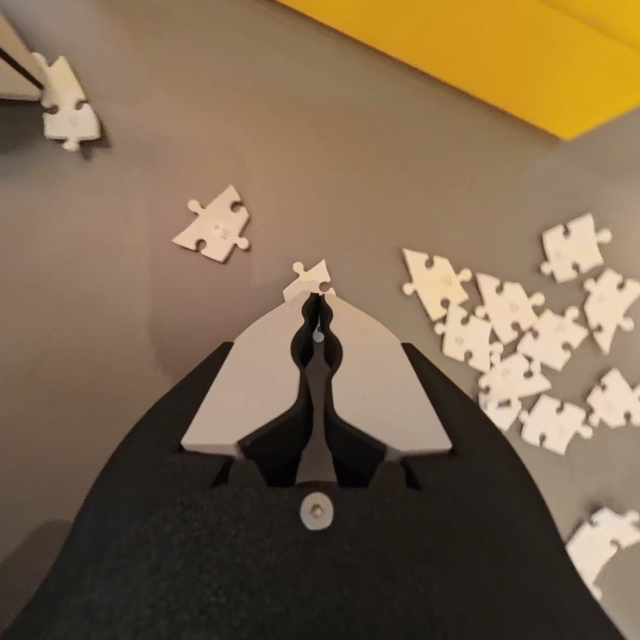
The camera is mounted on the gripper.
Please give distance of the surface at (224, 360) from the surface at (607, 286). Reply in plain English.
I'd say 7.8 in.
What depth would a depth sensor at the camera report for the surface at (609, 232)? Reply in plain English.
Roughly 5.8 in from the viewpoint.
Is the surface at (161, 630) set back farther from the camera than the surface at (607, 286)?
no
